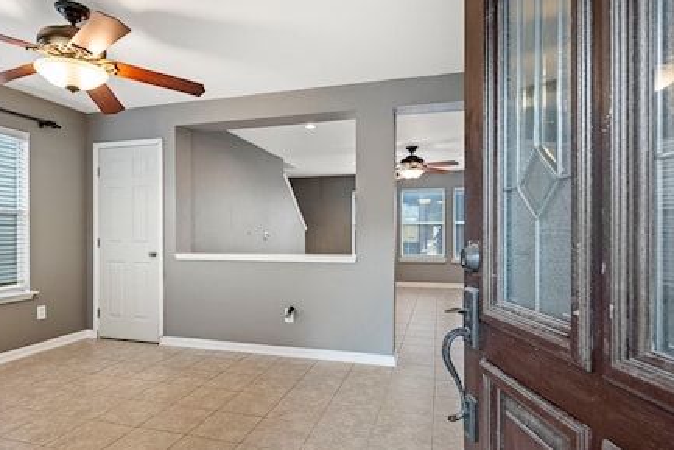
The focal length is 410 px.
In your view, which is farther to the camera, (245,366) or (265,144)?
(265,144)

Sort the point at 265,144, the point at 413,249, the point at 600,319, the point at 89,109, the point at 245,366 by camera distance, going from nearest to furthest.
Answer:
the point at 600,319
the point at 245,366
the point at 89,109
the point at 265,144
the point at 413,249

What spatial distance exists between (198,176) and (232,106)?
1.06 m

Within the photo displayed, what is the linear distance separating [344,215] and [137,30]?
24.8ft

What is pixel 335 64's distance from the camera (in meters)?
3.27

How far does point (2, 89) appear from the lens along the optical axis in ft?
11.2

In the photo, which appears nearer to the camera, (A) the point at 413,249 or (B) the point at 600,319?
(B) the point at 600,319

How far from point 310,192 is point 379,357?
6.87m

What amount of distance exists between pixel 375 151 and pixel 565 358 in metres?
3.16

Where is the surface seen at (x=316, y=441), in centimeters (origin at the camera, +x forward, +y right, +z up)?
(228, -12, -121)

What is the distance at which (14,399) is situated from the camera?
8.77ft

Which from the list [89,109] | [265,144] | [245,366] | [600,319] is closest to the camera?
[600,319]

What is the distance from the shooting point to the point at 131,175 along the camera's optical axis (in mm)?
4202

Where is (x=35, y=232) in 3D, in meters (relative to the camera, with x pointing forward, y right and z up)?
(3.74, -2.91, -0.08)

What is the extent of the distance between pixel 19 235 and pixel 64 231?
1.46ft

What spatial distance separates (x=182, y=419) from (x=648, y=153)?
2.71 m

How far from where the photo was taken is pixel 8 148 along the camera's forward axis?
3557 mm

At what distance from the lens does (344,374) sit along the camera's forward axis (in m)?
3.37

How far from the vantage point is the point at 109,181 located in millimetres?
4249

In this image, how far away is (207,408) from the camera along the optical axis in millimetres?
2645

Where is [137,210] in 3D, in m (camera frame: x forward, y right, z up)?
(4.17, -2.10, 0.14)

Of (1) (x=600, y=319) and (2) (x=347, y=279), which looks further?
(2) (x=347, y=279)

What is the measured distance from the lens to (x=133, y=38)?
269cm
